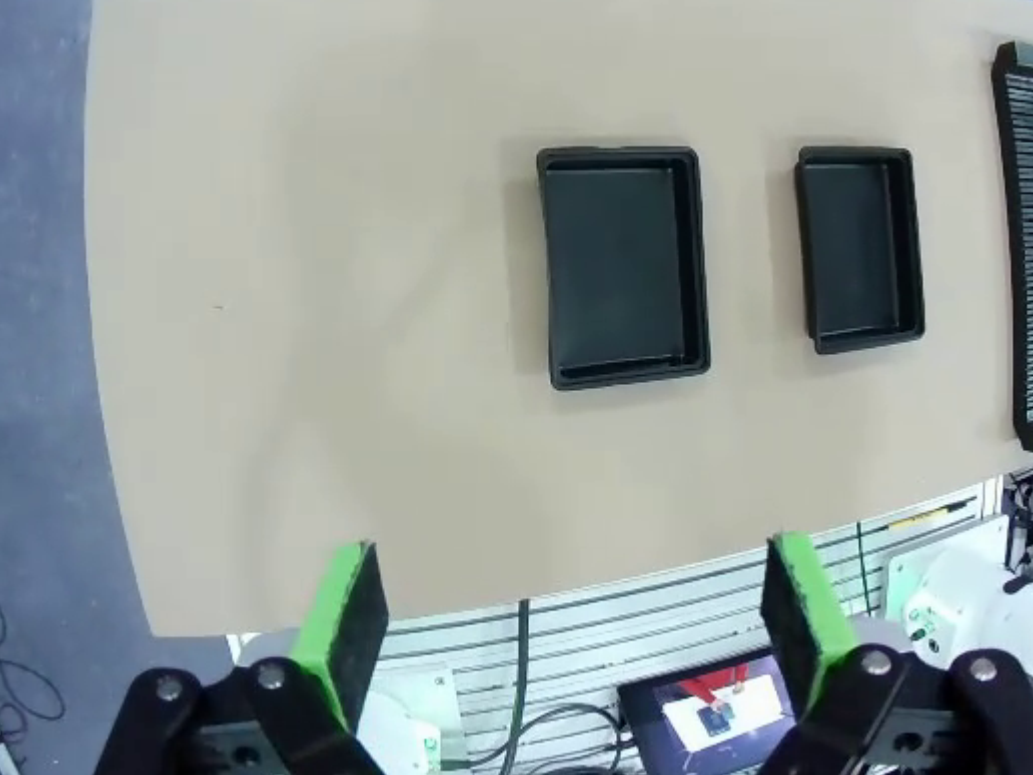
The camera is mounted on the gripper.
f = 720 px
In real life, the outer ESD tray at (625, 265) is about 19.1 cm long.
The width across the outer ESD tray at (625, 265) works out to 13.1 cm.
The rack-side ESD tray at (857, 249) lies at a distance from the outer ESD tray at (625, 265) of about 24.6 cm.
